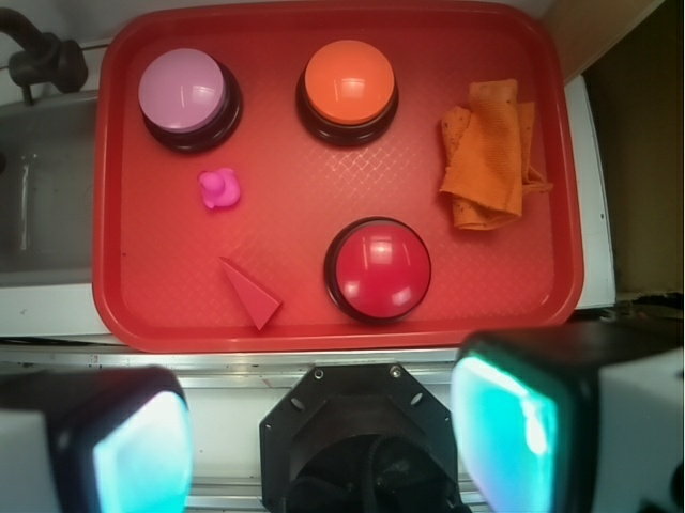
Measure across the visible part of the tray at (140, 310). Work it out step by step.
Actual size: about 40.3 cm
Opposite edges: (95, 181), (573, 168)
Size in pixels = sqrt((573 - 95)^2 + (181 - 168)^2) = 478 px
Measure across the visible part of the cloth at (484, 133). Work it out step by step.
Actual size: about 11.8 cm
Opposite edges: (476, 82), (500, 226)
Size in pixels = sqrt((500 - 476)^2 + (226 - 82)^2) = 146 px
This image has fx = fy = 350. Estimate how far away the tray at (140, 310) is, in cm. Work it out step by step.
Distance = focal length * actual size / size in pixels = 350 * 40.3 / 478 = 29.5 cm
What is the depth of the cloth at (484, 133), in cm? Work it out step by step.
Distance = focal length * actual size / size in pixels = 350 * 11.8 / 146 = 28.3 cm
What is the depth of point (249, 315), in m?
0.291
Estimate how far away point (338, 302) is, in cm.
28.3
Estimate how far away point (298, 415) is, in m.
0.273
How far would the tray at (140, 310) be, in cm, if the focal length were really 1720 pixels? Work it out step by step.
Distance = focal length * actual size / size in pixels = 1720 * 40.3 / 478 = 145.0 cm
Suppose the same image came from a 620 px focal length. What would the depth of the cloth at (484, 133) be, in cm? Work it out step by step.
Distance = focal length * actual size / size in pixels = 620 * 11.8 / 146 = 50.1 cm
